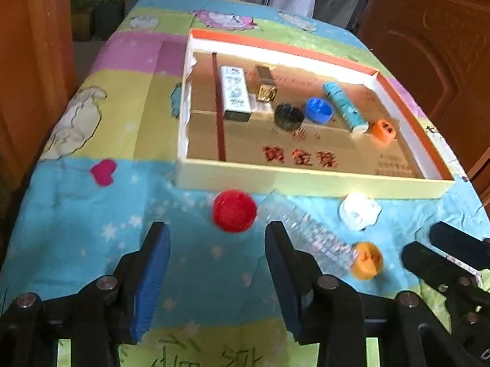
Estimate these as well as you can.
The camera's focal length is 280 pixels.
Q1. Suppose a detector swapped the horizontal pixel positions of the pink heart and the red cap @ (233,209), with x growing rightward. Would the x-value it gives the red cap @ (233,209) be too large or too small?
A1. too small

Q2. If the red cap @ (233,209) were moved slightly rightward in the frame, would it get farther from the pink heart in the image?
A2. yes

